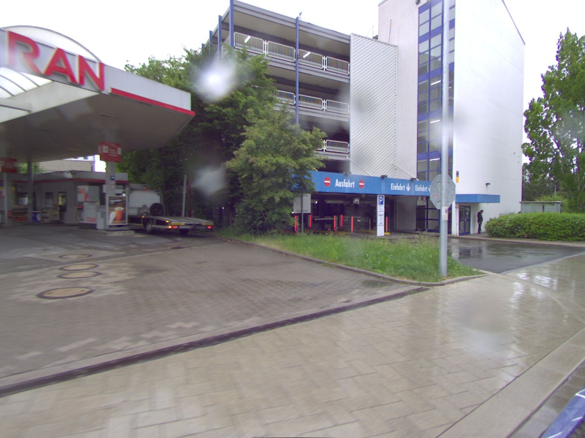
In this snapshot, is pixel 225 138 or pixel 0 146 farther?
pixel 0 146

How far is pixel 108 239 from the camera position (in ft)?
45.4

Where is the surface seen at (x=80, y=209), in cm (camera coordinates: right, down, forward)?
(-1001, -42, 1728)

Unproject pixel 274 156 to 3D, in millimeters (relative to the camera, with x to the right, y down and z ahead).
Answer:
(-670, -2270, 13671)

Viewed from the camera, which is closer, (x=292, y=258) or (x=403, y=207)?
(x=292, y=258)

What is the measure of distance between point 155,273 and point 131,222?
40.3 feet

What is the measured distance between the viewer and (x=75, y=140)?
19.5 m

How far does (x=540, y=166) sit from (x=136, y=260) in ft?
94.6

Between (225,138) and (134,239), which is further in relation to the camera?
(225,138)

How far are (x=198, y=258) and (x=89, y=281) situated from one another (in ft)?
10.9

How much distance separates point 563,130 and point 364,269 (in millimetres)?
25223

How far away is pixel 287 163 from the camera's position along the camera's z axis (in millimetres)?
12883

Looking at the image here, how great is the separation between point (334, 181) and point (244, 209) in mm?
5738

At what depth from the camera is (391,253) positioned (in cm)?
920

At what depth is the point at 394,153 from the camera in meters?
30.9

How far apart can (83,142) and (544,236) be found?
26.9 meters

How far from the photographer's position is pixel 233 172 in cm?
1776

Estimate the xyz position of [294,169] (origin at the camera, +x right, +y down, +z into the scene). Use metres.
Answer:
(0.07, -1.78, 13.38)

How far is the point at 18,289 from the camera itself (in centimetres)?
612

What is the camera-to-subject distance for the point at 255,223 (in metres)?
15.7

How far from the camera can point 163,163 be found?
2438cm

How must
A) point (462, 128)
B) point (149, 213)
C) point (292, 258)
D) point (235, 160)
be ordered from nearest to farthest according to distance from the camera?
1. point (292, 258)
2. point (235, 160)
3. point (149, 213)
4. point (462, 128)

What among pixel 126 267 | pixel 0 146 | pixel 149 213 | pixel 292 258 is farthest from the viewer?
pixel 0 146
